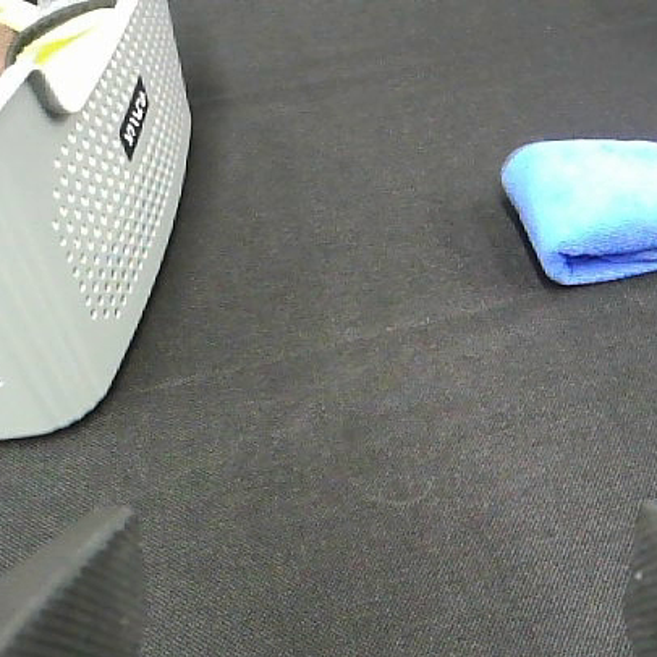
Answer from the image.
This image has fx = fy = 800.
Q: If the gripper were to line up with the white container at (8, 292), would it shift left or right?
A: Left.
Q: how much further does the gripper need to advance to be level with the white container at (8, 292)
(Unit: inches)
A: Around 9.8 in.
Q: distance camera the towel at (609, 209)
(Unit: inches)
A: Around 18.6 in.
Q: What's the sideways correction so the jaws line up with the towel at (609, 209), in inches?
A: Right 5.4 in.
